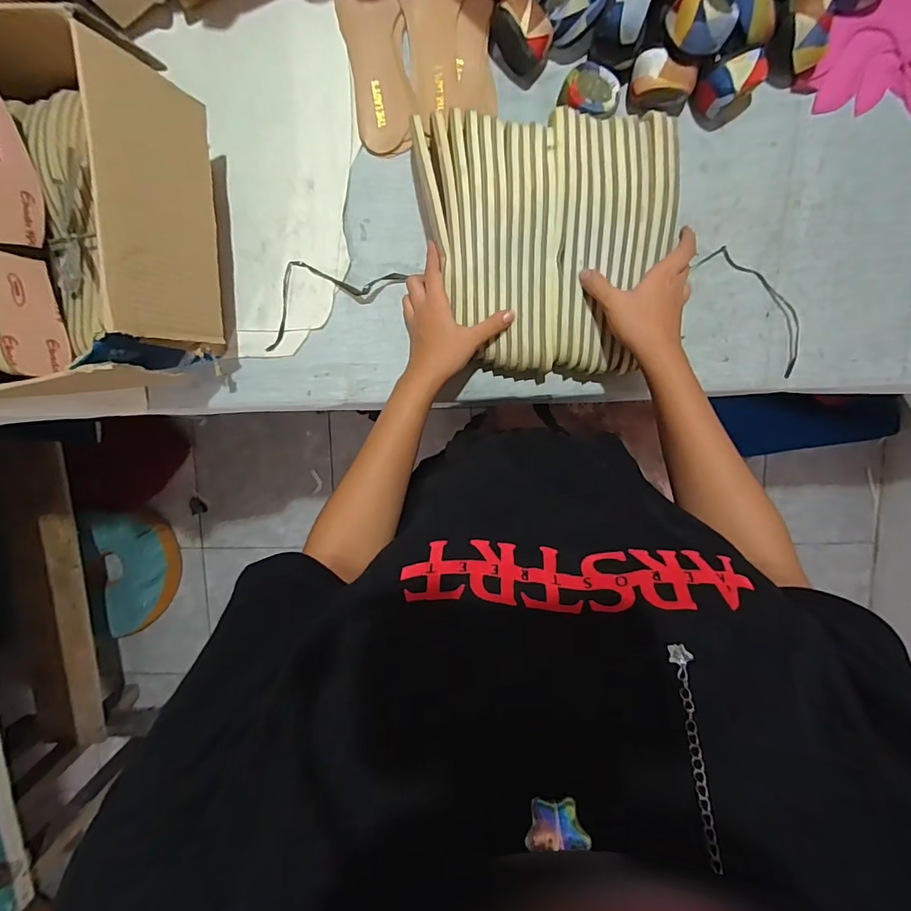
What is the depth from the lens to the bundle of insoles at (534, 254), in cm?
47.0
